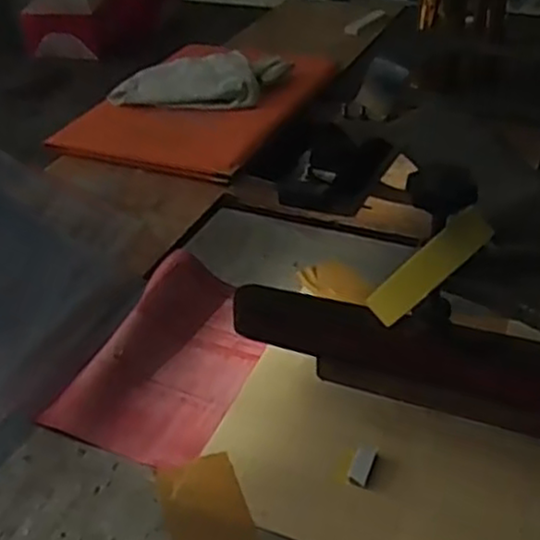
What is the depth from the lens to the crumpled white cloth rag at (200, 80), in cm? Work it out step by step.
Edges: (107, 99), (292, 64)
Real size parallel to the image plane ≈ 23.8 cm
Size in pixels = √((292 - 107)² + (99 - 64)²) = 188 px
Focal length ≈ 720 px
Depth = focal length · real size / size in pixels = 720 · 23.8 / 188 = 91.1 cm
